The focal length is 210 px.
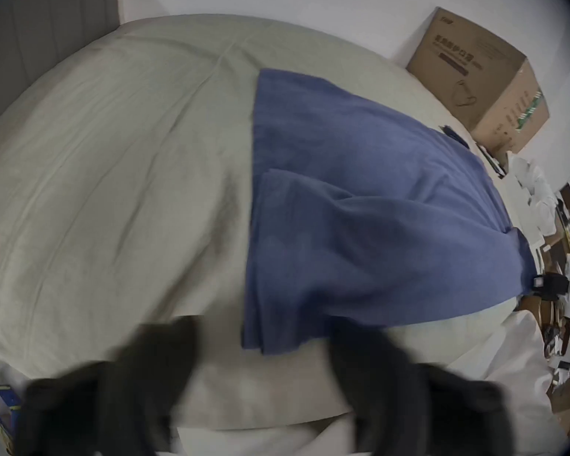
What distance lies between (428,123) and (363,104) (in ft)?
0.759

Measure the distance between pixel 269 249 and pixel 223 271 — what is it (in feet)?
0.110

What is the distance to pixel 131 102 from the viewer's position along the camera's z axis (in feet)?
0.563

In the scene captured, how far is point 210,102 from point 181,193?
0.129 metres

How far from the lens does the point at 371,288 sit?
5.86 inches

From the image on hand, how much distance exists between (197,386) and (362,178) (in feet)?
0.715

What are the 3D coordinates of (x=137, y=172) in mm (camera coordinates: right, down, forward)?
(-117, -45, 136)

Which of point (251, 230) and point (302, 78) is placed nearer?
point (251, 230)

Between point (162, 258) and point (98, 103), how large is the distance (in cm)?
24.0

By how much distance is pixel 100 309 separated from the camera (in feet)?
0.290

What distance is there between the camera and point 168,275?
11.2cm

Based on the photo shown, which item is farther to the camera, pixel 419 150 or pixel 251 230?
pixel 419 150

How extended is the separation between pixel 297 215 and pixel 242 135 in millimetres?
96

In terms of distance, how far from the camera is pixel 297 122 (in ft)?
0.703

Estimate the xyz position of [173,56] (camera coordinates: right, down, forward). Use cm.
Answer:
(-18.3, -29.8, 24.7)

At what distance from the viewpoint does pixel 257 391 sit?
0.102m

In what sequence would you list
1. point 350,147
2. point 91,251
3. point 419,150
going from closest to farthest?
point 91,251 → point 350,147 → point 419,150

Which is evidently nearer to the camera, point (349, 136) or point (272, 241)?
point (272, 241)

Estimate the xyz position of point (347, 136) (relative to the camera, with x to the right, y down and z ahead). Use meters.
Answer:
(0.076, -0.107, 0.228)

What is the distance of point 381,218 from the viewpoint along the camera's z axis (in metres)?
0.160

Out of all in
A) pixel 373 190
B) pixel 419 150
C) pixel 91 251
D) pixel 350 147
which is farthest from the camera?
pixel 419 150

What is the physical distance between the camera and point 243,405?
0.313ft

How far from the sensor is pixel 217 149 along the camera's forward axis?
0.549 ft
